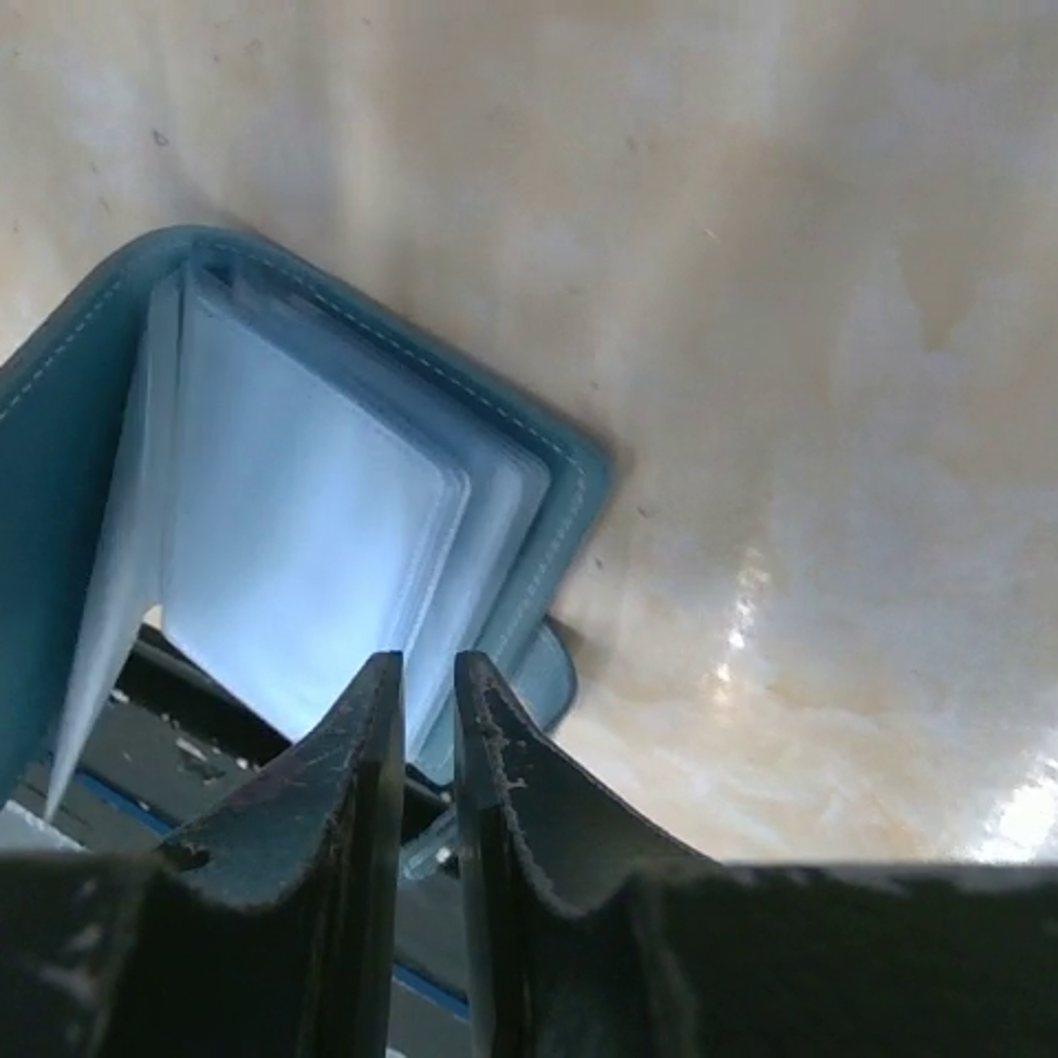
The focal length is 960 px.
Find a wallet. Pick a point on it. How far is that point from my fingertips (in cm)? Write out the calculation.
Where the fingertips would meet: pixel (429, 667), depth ≈ 14.9 cm
Wallet: pixel (236, 463), depth ≈ 16.8 cm
Ahead = object depth - fingertip depth = 16.8 - 14.9 = 1.9 cm
Right of the fingertips ≈ -3.4 cm
Down from the fingertips ≈ -3.3 cm
Total distance = √(ahead² + right² + down²) = √(1.9² + (-3.4)² + (-3.3)²) = 5.1 cm
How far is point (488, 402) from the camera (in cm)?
15.2
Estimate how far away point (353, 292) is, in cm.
15.8
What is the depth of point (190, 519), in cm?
18.1
